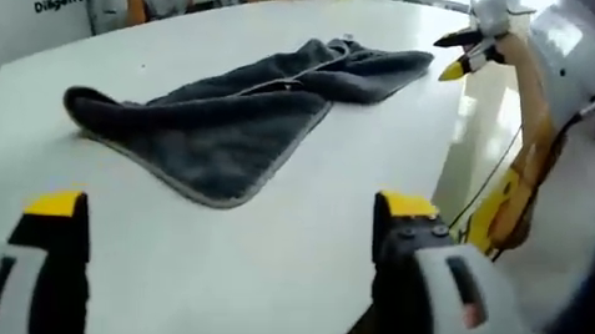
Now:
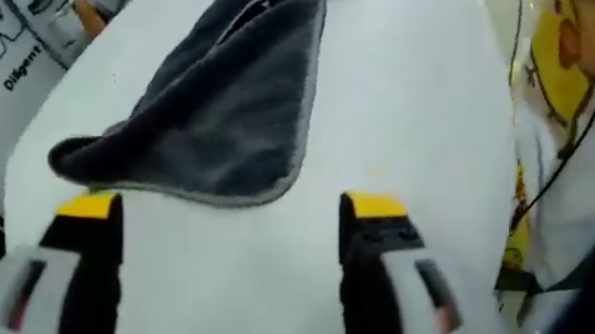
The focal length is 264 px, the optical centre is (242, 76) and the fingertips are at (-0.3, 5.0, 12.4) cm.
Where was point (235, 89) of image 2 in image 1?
[236, 130]
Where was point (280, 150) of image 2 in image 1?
[244, 181]
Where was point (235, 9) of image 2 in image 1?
[264, 78]
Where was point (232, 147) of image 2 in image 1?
[214, 163]
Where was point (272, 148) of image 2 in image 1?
[240, 177]
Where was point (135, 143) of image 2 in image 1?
[144, 124]
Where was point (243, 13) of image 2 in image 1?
[268, 84]
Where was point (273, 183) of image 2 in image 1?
[229, 198]
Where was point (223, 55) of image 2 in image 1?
[239, 104]
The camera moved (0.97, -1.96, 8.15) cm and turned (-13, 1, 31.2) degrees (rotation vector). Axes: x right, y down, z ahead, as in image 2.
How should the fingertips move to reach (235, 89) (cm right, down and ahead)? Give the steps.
In image 1: (236, 130)
Lens distortion: too large to triangulate
Depth ≈ 25.0 cm
Right of the camera = (x - centre x) * depth / focal length = (235 - 242) * 25.0 / 264 = -0.7 cm
Down from the camera = (y - centre y) * depth / focal length = (89 - 76) * 25.0 / 264 = 1.2 cm
From the fingertips = (right, down, depth) - fingertips = (-0.7, 1.2, 25.0) - (-0.3, 5.0, 12.4) = (-0.4, -3.8, 12.6) cm
Between the fingers? no
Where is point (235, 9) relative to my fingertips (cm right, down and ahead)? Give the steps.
In image 1: (264, 78)
Lens distortion: small
With the camera's turn undone = (264, 78) rotated by (13, -1, -31.2) degrees = (242, 9)
Parallax in x = 242 - 235 = 7 px, too small to triangulate
Depth ≈ 31.9 cm
Right of the camera ≈ -0.9 cm
Down from the camera ≈ -8.3 cm
From the fingertips = (right, down, depth) - fingertips = (-0.9, -8.3, 31.9) - (-0.3, 5.0, 12.4) = (-0.6, -13.3, 19.5) cm
Between the fingers? no
